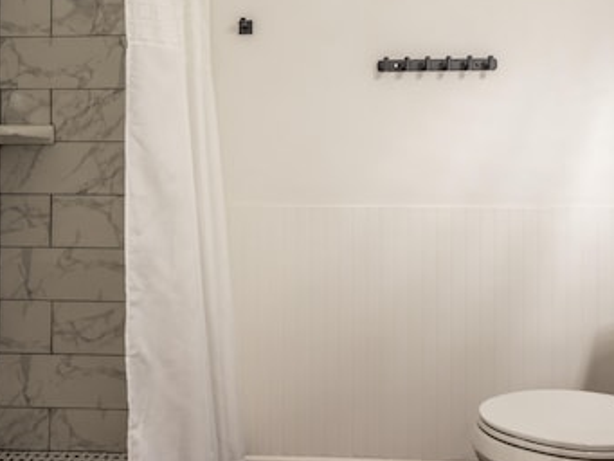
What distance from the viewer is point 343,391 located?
2310 mm

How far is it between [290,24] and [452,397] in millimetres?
1414

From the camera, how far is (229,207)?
229 centimetres

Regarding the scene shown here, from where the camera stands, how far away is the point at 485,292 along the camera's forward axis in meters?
2.25

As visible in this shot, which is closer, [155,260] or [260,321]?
[155,260]

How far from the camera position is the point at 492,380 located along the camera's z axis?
89.2 inches

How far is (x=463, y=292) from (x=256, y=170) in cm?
84

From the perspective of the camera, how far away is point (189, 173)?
1.82 meters

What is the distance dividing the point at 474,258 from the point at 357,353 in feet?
1.72

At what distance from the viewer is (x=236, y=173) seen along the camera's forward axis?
2.29m

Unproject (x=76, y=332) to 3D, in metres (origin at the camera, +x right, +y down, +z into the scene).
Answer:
(-0.84, 0.37, 2.42)

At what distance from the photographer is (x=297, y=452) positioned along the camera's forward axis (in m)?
2.34

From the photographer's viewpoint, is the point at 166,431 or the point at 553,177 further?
the point at 553,177

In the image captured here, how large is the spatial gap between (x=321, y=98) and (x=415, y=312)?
2.67 ft

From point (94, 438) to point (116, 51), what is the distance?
1416 millimetres

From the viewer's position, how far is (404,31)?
2.19 meters

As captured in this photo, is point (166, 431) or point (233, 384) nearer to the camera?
point (166, 431)

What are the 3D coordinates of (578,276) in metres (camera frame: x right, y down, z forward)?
(0.93, 0.15, 2.22)

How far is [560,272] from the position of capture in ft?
7.28

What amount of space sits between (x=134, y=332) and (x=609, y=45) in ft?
5.87

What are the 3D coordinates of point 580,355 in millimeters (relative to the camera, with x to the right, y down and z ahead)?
(937, 424, 2236)
